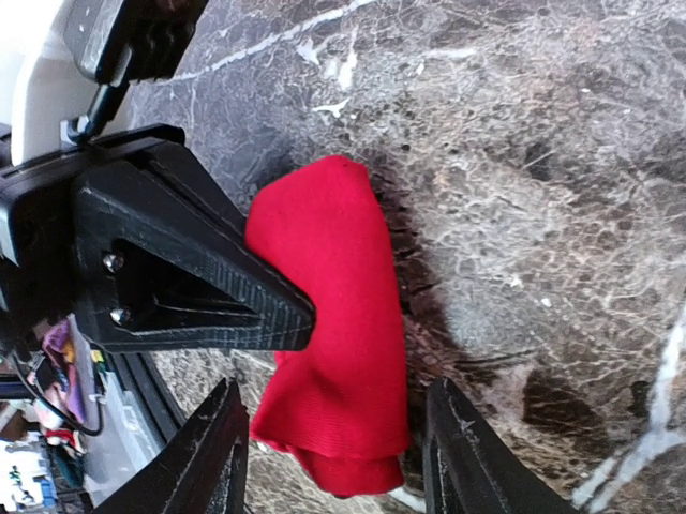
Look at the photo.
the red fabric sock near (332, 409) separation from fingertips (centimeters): 1
